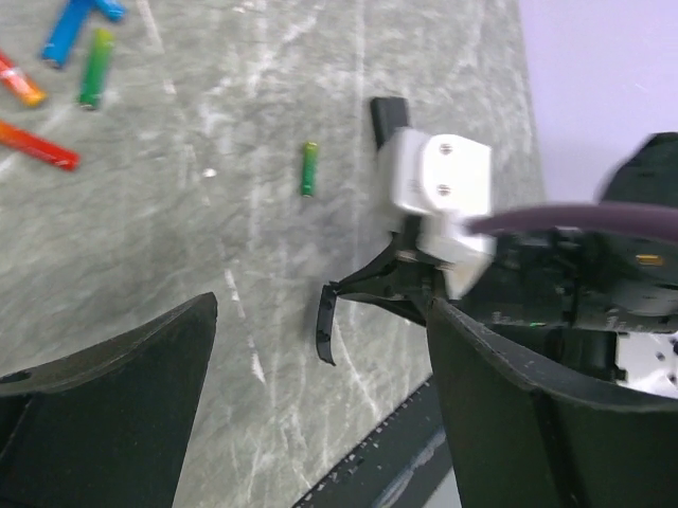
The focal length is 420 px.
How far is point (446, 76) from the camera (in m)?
0.483
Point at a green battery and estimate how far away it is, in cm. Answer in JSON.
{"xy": [92, 85], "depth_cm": 21.9}
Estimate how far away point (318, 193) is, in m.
0.340
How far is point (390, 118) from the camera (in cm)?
38.3
